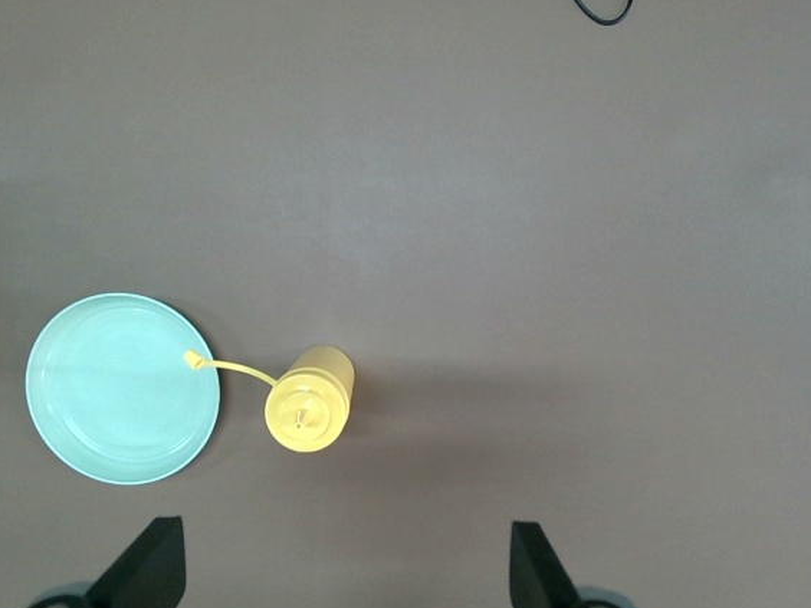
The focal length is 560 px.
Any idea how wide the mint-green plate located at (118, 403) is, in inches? About 7.7 inches across.
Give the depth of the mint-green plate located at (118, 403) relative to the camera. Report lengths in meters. 0.581 meters from the camera.
